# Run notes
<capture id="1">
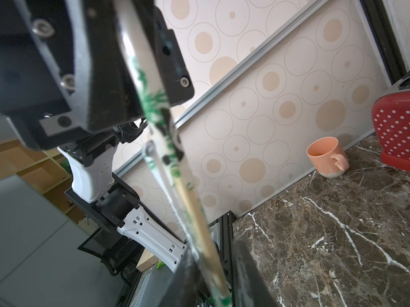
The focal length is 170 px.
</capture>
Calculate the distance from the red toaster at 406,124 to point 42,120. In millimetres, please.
534

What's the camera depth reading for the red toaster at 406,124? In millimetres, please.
314

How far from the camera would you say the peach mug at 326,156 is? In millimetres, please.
472

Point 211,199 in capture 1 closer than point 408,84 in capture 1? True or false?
false

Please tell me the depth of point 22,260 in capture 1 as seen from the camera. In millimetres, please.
1829

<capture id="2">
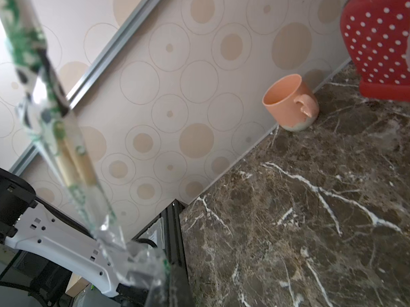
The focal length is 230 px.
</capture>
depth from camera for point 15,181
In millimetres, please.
327

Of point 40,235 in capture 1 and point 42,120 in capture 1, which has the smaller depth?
point 42,120 in capture 1

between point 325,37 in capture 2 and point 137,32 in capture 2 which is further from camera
point 325,37 in capture 2

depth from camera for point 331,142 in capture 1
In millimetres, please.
499

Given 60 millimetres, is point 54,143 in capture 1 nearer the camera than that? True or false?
false

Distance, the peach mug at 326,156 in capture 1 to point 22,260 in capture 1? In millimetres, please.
2726

